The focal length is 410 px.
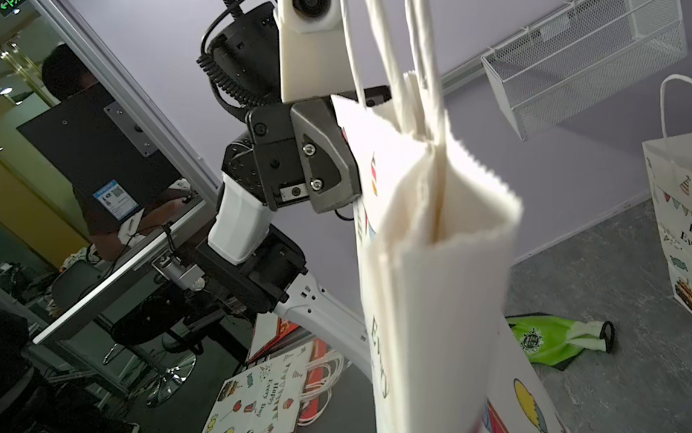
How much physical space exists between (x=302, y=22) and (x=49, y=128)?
81.0cm

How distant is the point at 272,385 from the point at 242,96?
825mm

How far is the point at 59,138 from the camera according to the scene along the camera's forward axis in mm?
869

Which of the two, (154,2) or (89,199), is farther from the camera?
(89,199)

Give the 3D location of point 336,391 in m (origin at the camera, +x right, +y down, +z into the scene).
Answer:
(-0.010, 0.333, 0.869)

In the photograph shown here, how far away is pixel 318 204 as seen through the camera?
0.20 meters

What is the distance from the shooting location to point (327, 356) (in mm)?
960

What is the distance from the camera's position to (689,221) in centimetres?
40.3

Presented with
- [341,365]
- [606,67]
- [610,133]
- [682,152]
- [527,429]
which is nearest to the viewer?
[527,429]

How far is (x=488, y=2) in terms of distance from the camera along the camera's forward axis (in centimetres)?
63.6

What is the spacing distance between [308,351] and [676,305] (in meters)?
0.76

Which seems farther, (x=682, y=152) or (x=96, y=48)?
(x=96, y=48)

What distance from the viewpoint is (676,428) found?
1.461 feet

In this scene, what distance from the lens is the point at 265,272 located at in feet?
1.96

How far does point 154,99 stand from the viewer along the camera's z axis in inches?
31.51

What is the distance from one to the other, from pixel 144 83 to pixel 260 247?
0.39m

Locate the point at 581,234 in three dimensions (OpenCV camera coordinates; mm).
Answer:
(477, 34, 749)

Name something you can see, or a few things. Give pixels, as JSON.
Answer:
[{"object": "bag", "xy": [443, 295]}]
